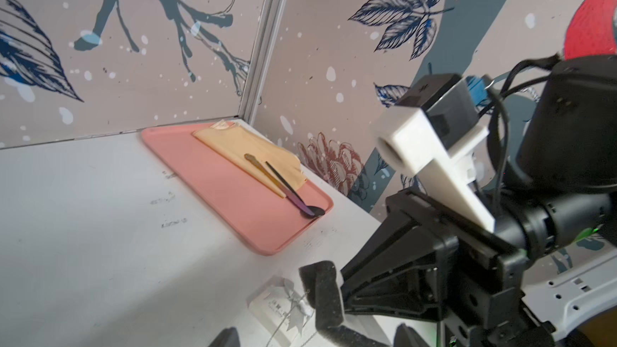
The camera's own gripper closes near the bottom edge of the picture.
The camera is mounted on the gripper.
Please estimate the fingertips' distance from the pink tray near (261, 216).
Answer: approx. 15.6 inches
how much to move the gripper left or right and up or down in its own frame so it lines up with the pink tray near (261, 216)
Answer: left by 4.2 inches / down by 5.9 inches
